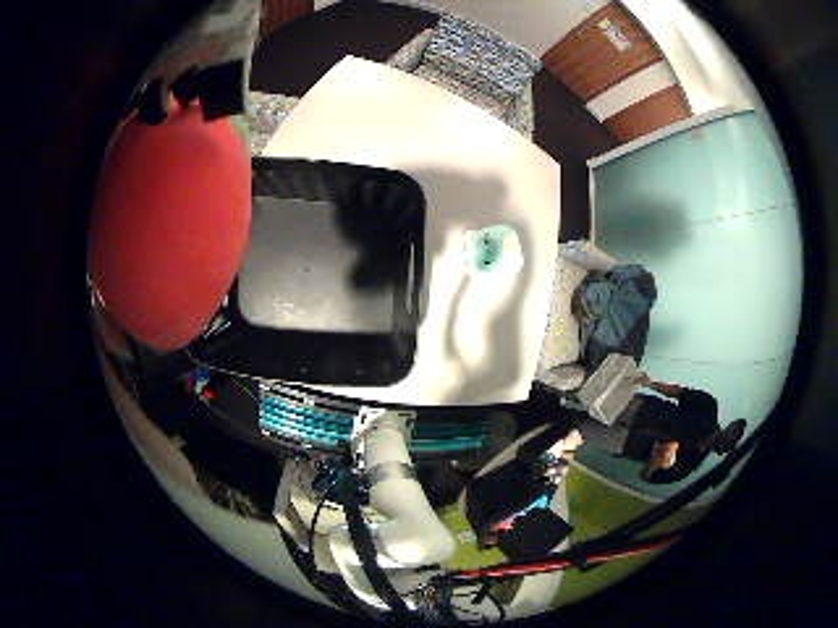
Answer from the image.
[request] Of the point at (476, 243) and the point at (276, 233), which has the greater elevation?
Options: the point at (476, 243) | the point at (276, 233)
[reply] the point at (476, 243)
